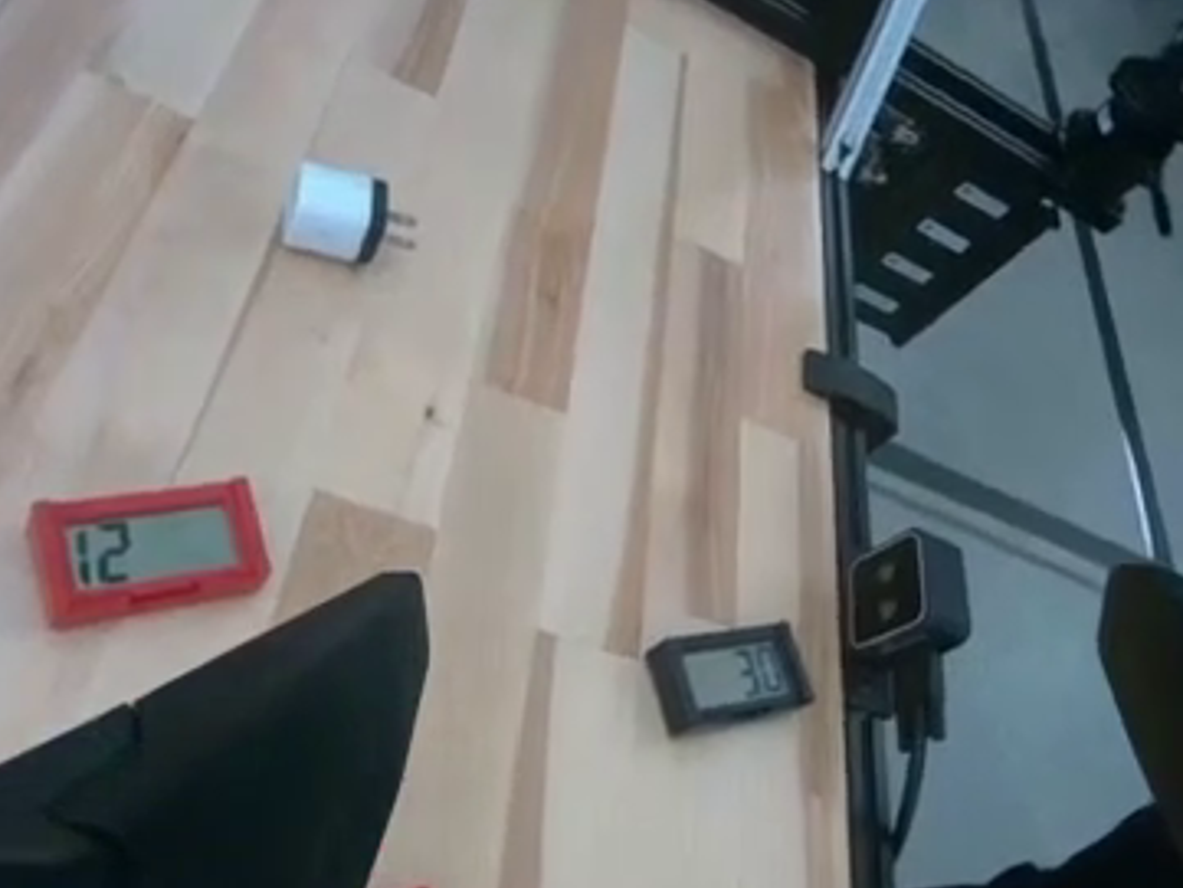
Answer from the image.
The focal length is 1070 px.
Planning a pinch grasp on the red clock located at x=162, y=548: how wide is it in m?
Approximately 0.037 m.

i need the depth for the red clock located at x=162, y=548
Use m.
Approximately 0.328 m.

